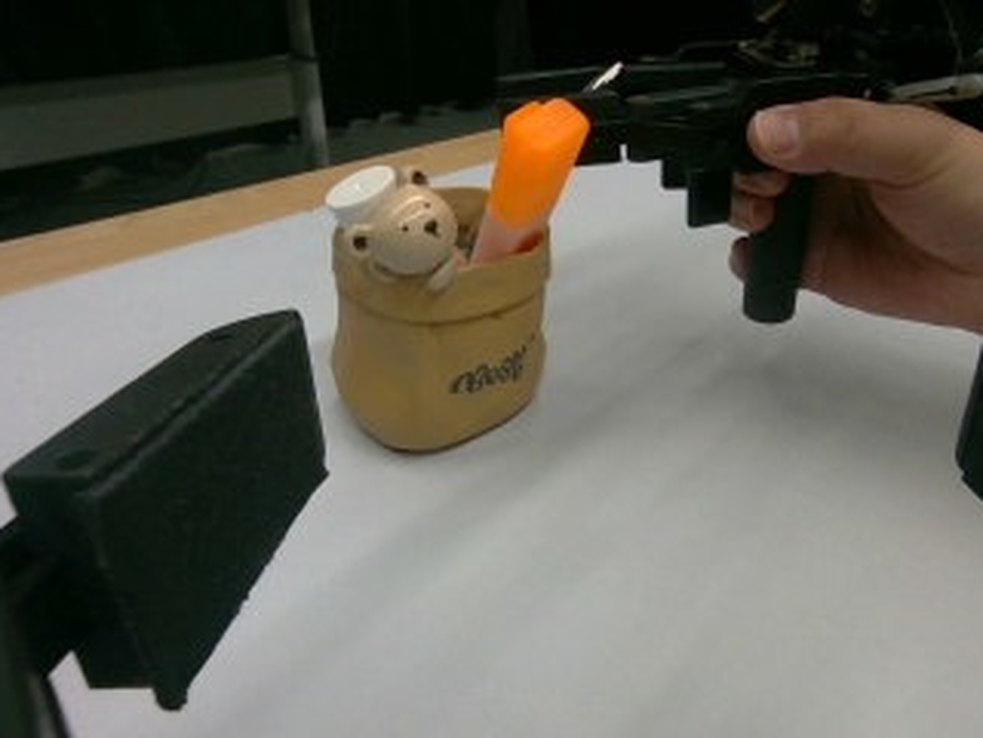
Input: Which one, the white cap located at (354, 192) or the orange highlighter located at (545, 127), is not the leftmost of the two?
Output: The orange highlighter.
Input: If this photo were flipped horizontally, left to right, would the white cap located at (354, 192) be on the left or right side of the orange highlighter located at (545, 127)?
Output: Right.
